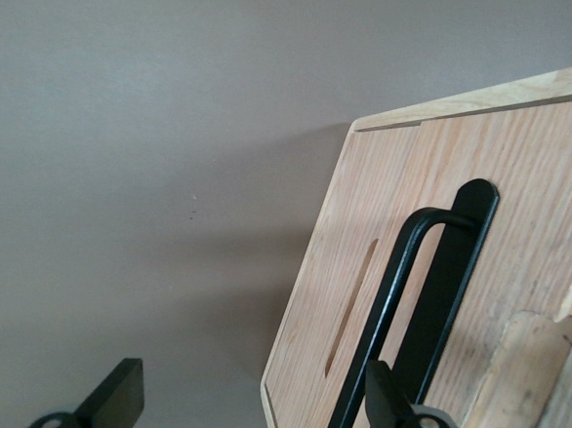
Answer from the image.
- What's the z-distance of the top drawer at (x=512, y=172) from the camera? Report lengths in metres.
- Approximately 0.179 metres.
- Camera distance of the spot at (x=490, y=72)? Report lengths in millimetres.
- About 464 millimetres from the camera.
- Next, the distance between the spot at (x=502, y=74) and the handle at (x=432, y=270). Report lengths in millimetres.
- It's about 383 millimetres.
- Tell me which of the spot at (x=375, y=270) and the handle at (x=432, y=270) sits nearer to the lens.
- The handle at (x=432, y=270) is closer.
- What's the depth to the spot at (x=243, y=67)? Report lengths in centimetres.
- About 39.8 centimetres from the camera.
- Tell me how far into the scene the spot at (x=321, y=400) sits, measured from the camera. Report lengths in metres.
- Somewhere near 0.288 metres.
